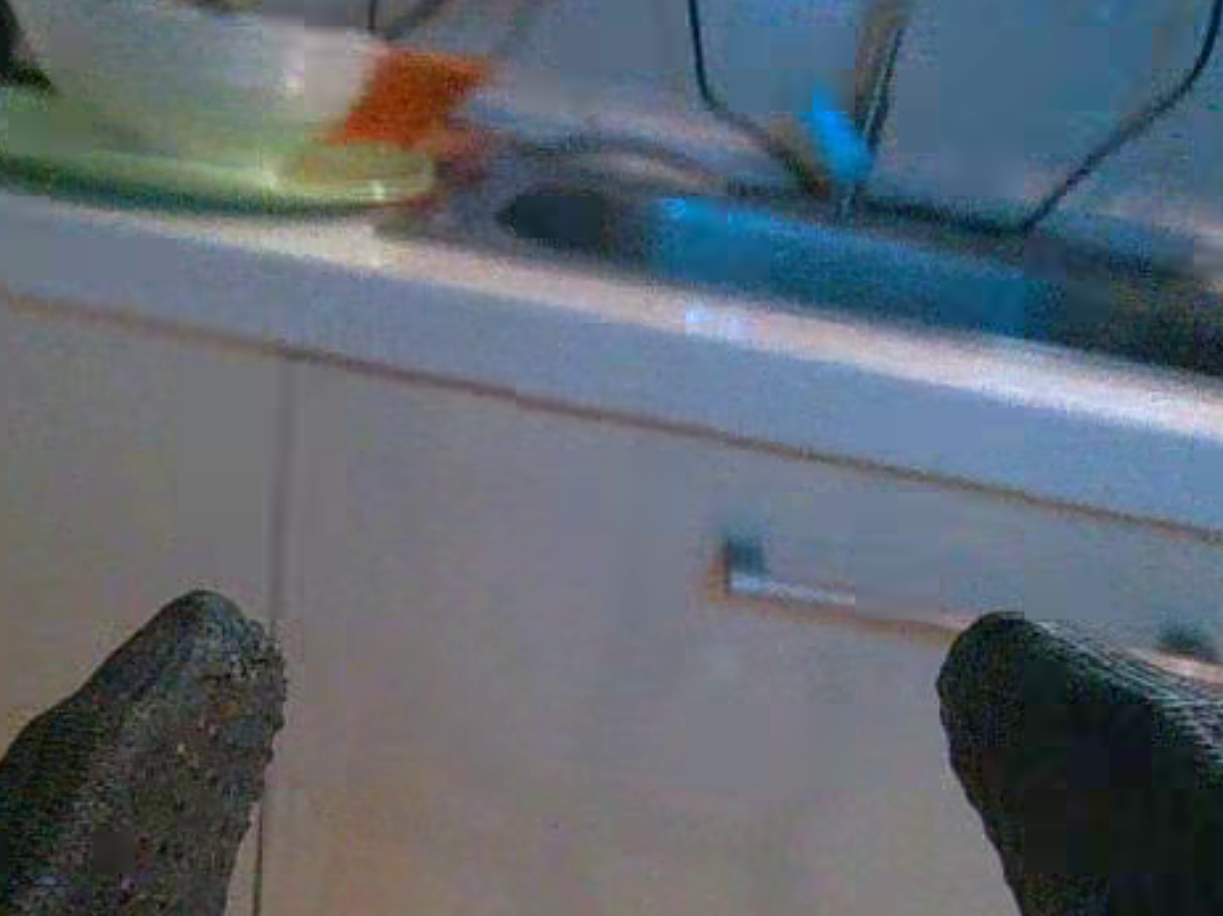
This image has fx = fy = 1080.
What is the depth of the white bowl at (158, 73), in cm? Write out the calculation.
Actual span ≈ 12.5 cm
Endpoints: (34, 53), (350, 106)
Apparent span = √((350 − 34)² + (106 − 53)²) = 320 px
Distance = focal length × actual span ÷ apparent span = 1080 × 12.5 ÷ 320 = 42.2 cm
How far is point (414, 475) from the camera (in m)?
0.417
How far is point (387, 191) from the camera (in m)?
0.480
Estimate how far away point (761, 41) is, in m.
0.779
